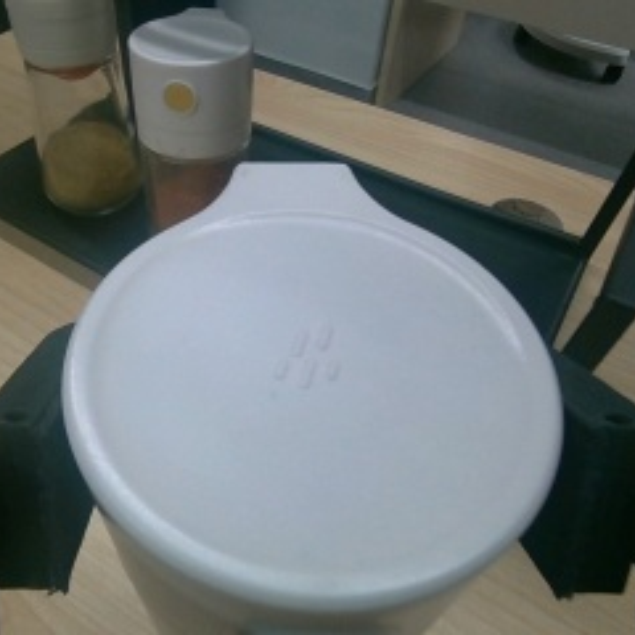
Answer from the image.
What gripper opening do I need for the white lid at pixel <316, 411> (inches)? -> 2.3 in
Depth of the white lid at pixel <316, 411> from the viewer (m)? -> 0.067 m
